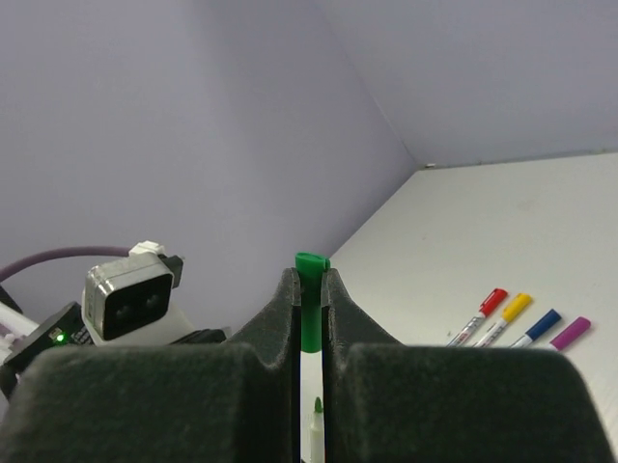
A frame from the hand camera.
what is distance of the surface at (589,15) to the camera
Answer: 0.473 m
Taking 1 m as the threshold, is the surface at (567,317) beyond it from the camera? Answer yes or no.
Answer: no
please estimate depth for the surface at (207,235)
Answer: 0.795 m
